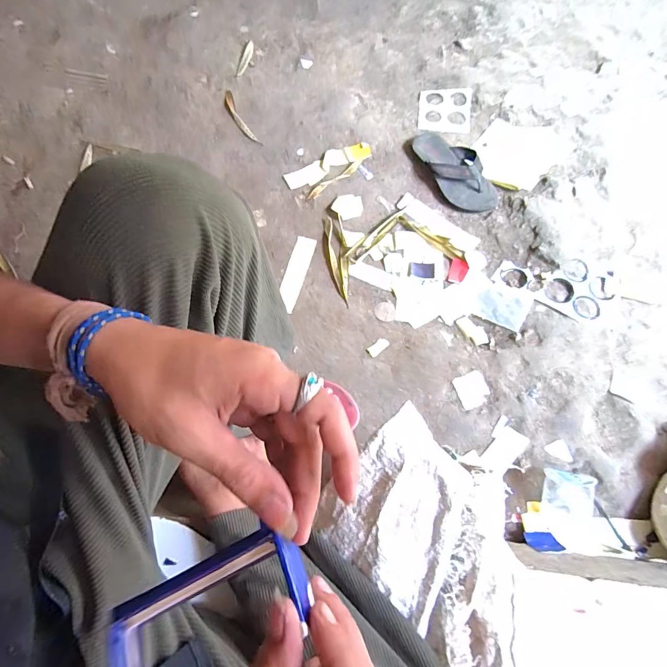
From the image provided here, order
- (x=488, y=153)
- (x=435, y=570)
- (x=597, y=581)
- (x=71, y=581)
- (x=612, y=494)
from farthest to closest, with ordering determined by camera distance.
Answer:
(x=488, y=153)
(x=612, y=494)
(x=597, y=581)
(x=435, y=570)
(x=71, y=581)

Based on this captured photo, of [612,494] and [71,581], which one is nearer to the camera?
[71,581]

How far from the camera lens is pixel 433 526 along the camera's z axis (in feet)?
1.47

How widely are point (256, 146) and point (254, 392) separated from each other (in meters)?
0.95

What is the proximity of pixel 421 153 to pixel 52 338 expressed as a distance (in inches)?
35.64

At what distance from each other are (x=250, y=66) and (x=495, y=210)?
2.521 ft

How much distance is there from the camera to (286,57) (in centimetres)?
105.6

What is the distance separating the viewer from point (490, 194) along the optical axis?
2.877ft

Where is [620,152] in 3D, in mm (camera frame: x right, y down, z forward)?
(677, -426, 886)

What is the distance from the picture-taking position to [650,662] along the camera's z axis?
47.2cm

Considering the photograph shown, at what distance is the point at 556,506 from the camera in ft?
2.06

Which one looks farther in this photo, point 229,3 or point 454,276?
point 229,3

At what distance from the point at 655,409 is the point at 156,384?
0.84m

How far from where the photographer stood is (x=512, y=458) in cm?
65.7

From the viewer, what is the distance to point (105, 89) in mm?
984

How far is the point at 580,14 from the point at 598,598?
142.5cm

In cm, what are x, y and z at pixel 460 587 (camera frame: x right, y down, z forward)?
(14.7, 29.4, 43.6)

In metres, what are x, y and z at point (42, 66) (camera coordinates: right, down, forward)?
(-0.768, -0.705, 0.994)

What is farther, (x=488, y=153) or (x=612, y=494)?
(x=488, y=153)

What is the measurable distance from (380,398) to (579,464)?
1.165ft

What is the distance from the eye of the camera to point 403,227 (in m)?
0.88

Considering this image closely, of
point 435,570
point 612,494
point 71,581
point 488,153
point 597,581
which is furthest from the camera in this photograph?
point 488,153

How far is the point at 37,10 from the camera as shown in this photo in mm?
1017
